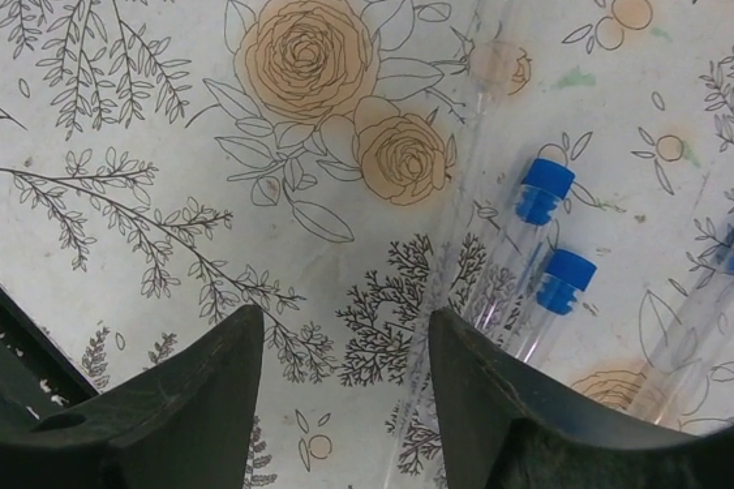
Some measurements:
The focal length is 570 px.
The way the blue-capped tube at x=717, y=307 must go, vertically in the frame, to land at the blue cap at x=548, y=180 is up.
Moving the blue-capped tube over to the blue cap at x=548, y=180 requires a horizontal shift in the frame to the left.
